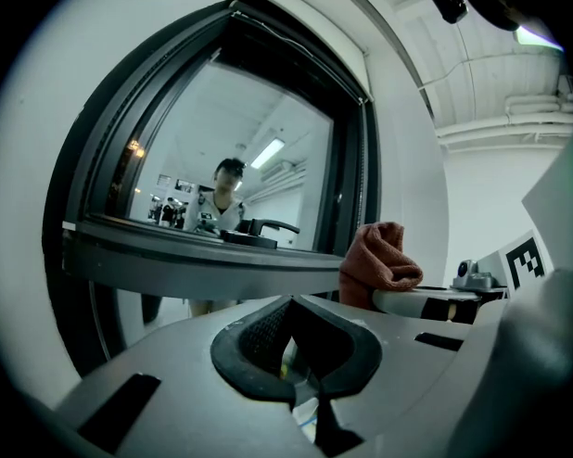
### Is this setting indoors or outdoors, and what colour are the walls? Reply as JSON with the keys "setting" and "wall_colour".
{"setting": "indoors", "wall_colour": "white"}

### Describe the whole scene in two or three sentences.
A fisheye view looks past a grey gripper with a black opening toward a dark-framed window or opening in a white wall, where a dark-haired person is visible. A crumpled reddish-brown cloth sits to the right, near a panel with a black-and-white square marker. White pipes run along the ceiling at the upper right.

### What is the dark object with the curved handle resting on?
The ledge of the dark-framed window

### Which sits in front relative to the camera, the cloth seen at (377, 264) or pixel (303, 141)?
The cloth seen at (377, 264).

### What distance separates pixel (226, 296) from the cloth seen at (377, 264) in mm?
246 mm.

